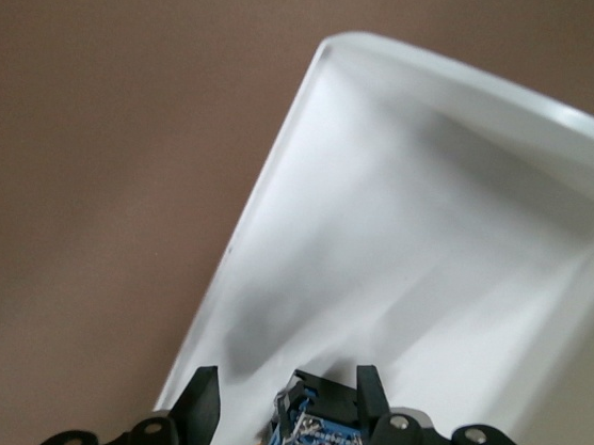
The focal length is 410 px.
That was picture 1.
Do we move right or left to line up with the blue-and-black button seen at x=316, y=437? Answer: right
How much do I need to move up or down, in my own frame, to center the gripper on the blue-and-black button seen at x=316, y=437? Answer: 1.4 cm down
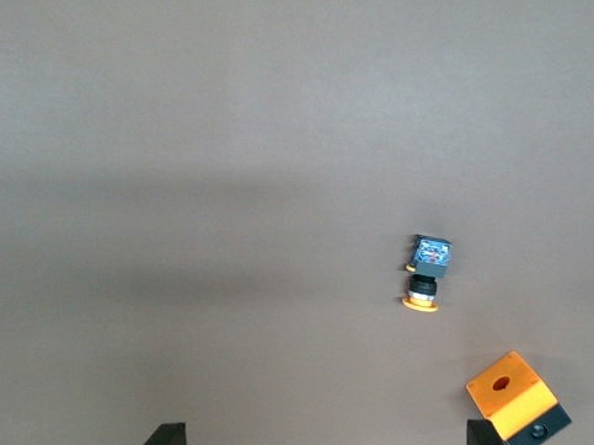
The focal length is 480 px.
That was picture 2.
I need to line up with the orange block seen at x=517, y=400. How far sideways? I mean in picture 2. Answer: 17.9 cm to the right
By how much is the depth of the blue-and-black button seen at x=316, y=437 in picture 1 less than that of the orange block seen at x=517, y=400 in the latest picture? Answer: 33.6 cm
